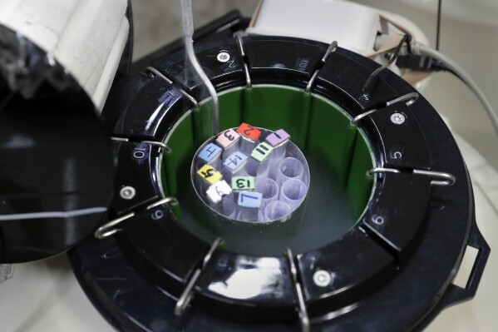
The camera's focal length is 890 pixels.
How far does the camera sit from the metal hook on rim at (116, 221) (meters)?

0.490 meters.

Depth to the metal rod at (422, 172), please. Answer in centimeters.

51.0 centimeters.

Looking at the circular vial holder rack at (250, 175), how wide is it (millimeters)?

74 millimeters.

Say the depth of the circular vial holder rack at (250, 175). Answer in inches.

22.4 inches.

